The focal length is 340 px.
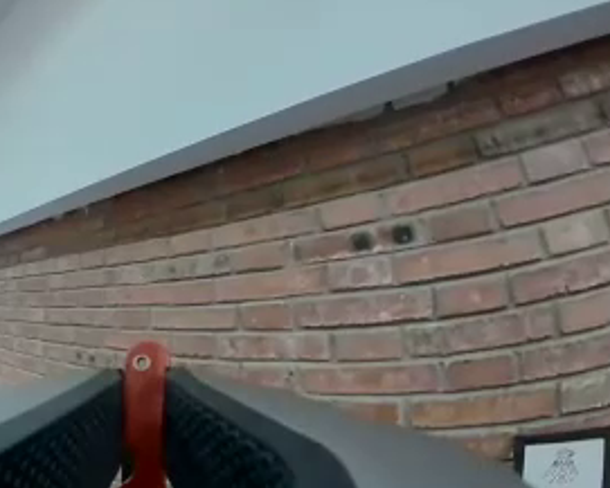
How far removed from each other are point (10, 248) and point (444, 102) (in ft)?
4.94

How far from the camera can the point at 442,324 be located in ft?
1.90

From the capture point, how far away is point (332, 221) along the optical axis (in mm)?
654

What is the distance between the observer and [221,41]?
24.46 inches

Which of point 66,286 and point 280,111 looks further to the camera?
point 66,286

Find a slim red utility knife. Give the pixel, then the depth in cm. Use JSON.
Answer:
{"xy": [140, 448], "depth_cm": 9.7}

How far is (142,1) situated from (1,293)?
49.58 inches

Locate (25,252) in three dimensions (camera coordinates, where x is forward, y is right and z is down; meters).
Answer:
(0.969, -1.007, 0.063)

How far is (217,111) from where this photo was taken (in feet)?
1.98

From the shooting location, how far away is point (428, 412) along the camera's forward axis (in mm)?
561

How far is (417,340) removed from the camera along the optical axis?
585 millimetres

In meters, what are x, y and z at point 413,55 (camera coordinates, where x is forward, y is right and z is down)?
(0.502, 0.180, -0.270)

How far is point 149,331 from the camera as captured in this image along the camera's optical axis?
74.2 centimetres

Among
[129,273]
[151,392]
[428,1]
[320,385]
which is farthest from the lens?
[129,273]

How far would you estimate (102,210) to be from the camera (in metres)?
0.85

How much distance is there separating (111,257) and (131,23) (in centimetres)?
68.1

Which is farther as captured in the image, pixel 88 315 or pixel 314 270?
pixel 88 315

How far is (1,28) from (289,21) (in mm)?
2125
